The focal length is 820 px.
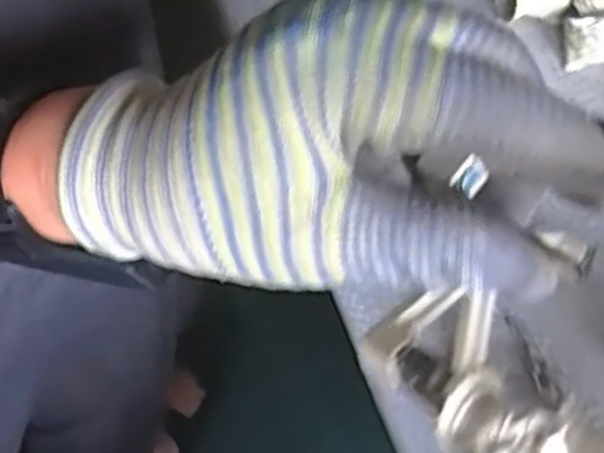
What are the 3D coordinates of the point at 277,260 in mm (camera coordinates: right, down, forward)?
(-7, 9, 226)

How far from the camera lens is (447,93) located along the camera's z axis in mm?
203

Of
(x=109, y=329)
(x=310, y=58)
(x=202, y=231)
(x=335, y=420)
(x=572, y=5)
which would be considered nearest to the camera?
(x=310, y=58)

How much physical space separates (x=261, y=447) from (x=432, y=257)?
0.501m

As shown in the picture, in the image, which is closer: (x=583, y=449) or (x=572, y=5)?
(x=583, y=449)

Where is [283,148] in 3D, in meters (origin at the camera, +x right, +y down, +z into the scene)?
(-0.005, -0.020, 0.212)

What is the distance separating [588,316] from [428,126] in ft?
0.478

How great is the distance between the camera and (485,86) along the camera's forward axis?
0.672 feet

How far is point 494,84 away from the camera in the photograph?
0.675ft

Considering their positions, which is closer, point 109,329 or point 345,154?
point 345,154

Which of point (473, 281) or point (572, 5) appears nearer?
point (473, 281)

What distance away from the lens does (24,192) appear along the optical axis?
10.24 inches

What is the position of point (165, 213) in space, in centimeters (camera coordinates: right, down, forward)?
(-3.9, -0.4, 23.6)

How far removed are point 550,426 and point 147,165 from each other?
0.131 metres

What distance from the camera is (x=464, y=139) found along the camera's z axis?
0.207m

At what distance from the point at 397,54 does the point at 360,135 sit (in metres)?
0.023

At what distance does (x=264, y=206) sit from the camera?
0.218 m

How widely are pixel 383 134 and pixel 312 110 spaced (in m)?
0.019

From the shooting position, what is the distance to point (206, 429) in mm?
691

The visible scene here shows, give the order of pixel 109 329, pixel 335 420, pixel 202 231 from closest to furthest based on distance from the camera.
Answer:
pixel 202 231, pixel 109 329, pixel 335 420

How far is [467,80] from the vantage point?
0.205 meters

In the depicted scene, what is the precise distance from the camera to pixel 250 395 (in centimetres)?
69.3
